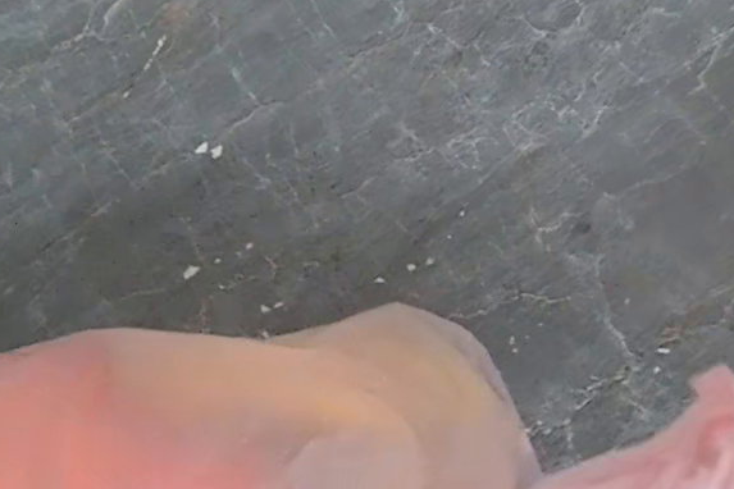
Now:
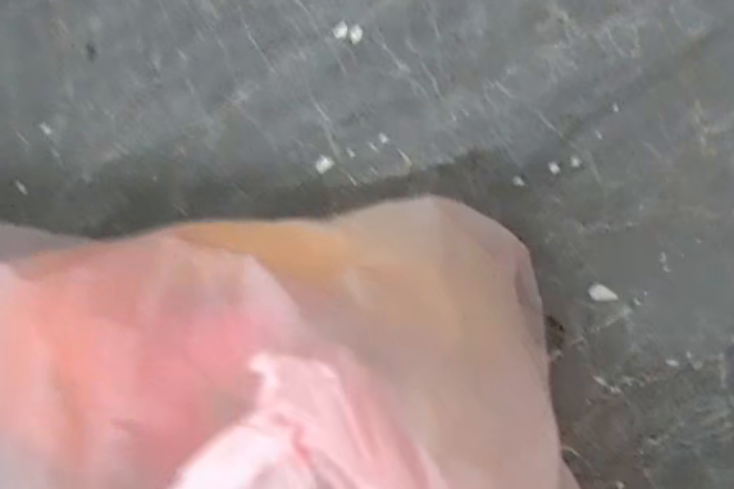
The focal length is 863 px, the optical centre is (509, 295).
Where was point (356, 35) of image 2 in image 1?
[217, 151]
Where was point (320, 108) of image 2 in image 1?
[184, 219]
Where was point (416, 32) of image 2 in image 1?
[276, 149]
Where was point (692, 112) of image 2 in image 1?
[527, 215]
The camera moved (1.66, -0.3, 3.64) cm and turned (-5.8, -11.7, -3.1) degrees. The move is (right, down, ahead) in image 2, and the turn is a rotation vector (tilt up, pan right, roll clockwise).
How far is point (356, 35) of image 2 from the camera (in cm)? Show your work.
In image 1: (217, 151)
Lens distortion: small, but non-square pixels can throw off triangulation
Depth by eye ≈ 34.5 cm
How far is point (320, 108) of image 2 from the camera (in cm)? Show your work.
In image 1: (184, 219)
Lens distortion: small, but non-square pixels can throw off triangulation
Depth by eye ≈ 34.2 cm
